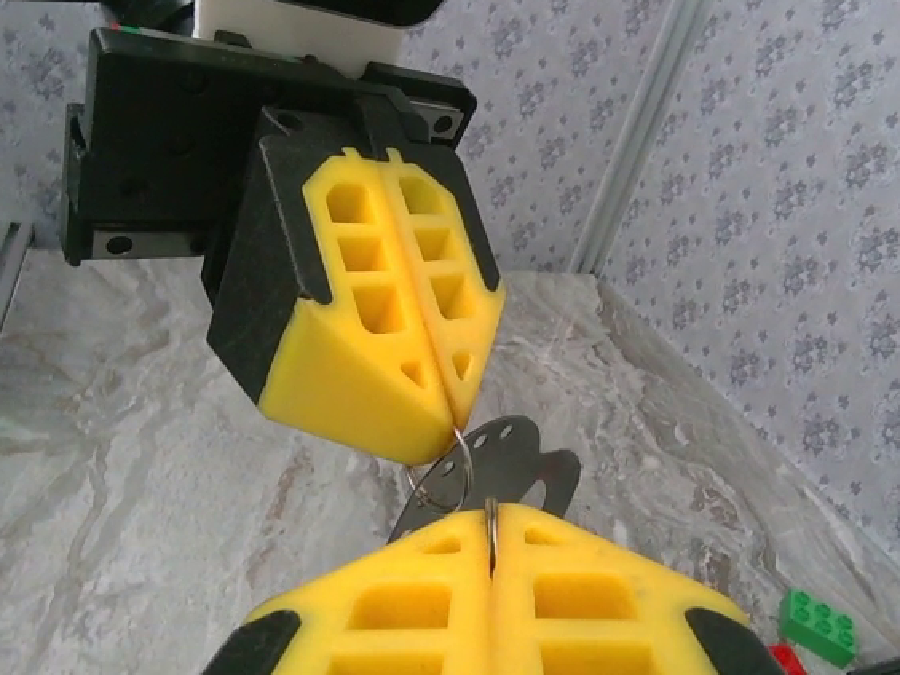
In this image, is the green block narrower than 2 centimeters?
(a) Yes
(b) No
=> (b)
how far away is the green block from the camera in this shot
(a) 88.0 centimeters
(b) 45.1 centimeters
=> (b)
